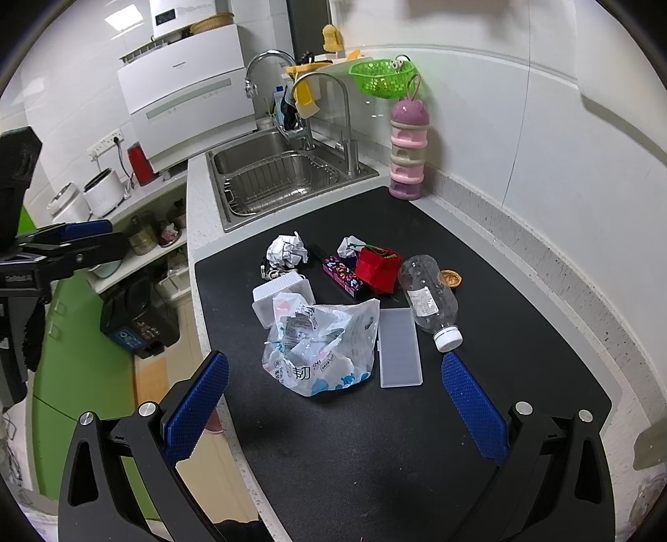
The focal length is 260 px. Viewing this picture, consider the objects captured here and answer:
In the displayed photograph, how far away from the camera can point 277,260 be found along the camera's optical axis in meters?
0.388

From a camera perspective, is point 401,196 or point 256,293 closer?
point 256,293

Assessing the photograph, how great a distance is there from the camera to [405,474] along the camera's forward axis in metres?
0.208

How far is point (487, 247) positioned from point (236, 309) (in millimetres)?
444

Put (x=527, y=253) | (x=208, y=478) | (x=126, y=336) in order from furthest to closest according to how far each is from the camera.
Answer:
1. (x=126, y=336)
2. (x=208, y=478)
3. (x=527, y=253)

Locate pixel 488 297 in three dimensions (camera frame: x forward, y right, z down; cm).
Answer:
(33.9, 23.1, 2.2)

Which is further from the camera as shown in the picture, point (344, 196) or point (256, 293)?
point (344, 196)

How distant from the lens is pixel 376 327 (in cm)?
31.6

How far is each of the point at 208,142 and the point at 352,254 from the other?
1.035 m

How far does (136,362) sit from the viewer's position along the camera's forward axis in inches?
47.82

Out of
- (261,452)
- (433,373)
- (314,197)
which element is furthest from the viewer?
(314,197)

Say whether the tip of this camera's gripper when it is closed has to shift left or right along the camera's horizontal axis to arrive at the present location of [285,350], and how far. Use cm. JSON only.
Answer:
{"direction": "left", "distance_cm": 5.8}

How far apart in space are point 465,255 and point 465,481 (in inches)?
13.58

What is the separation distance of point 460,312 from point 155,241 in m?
1.548

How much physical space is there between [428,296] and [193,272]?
0.417m

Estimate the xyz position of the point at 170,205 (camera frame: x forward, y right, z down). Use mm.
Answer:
(1257, -997, -470)

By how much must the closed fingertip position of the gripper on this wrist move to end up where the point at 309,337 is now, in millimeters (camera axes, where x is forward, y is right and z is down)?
(165, -32, 27)

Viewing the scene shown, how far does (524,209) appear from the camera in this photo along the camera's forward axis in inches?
13.40

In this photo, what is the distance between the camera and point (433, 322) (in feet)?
0.937

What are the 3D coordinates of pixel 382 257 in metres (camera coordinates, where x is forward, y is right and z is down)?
(0.336, 0.062, -0.035)

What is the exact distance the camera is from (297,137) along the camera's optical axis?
73.1cm

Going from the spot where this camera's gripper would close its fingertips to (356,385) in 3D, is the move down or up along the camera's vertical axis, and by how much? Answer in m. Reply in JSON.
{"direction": "down", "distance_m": 0.083}

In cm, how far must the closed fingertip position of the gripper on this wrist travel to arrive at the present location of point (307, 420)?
17.9

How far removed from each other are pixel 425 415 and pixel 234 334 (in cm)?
27.4

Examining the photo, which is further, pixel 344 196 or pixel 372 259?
pixel 344 196

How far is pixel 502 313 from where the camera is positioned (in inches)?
12.55

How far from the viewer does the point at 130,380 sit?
1.073m
